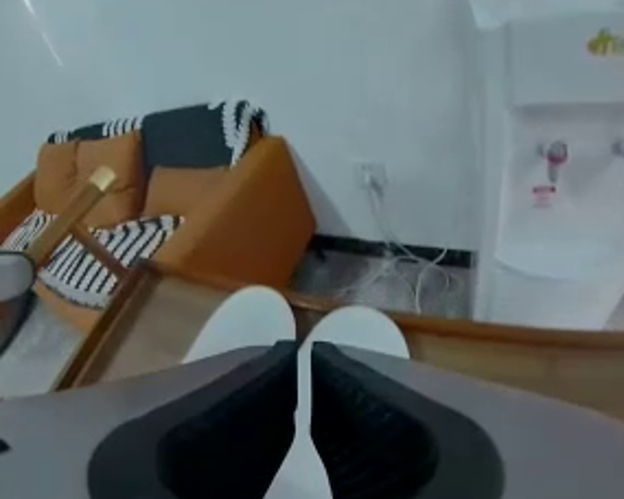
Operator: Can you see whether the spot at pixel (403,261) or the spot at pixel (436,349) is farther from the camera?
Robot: spot at pixel (403,261)
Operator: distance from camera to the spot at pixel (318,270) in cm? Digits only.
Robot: 124.8
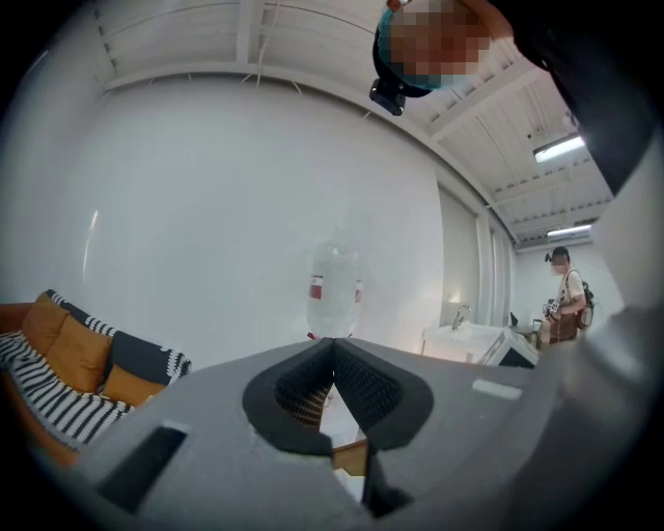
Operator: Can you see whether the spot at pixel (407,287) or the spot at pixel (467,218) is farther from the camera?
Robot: spot at pixel (467,218)
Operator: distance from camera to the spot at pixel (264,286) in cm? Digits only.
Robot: 76.2
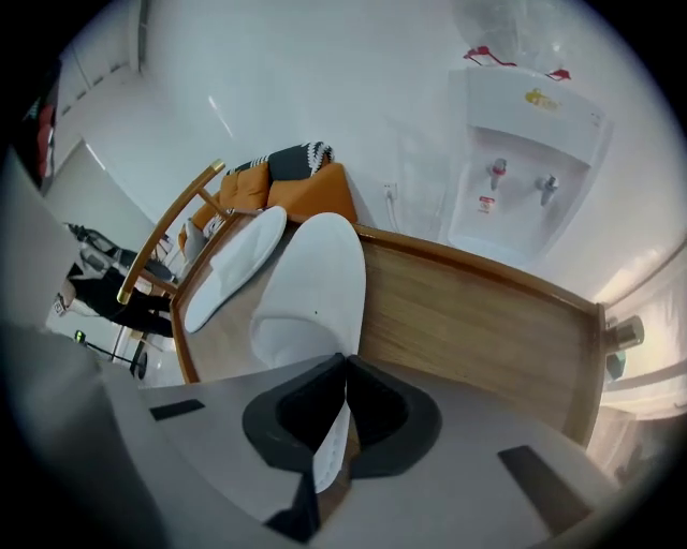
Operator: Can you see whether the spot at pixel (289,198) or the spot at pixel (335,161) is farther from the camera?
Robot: spot at pixel (335,161)
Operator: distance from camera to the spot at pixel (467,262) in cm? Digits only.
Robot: 12.0
